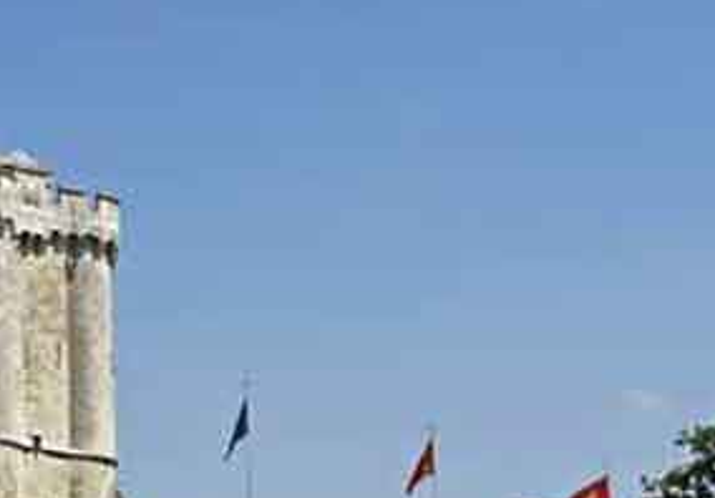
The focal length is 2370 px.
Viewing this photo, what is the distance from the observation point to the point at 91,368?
5612cm

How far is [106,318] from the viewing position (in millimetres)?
56907

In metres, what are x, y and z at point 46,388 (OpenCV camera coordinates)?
(-7.23, 3.25, 54.73)

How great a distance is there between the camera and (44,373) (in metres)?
54.7

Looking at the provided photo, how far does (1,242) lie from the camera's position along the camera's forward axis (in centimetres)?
5354

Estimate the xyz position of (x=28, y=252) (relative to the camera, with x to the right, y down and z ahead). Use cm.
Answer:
(-765, 8, 5484)

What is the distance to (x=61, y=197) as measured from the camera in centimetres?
5603

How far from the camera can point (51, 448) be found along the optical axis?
5455 cm

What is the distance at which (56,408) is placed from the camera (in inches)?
2164

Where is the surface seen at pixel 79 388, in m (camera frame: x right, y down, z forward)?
(-6.60, 3.31, 55.89)

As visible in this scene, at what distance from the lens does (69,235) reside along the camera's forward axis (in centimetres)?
5604

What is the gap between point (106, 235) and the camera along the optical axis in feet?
188
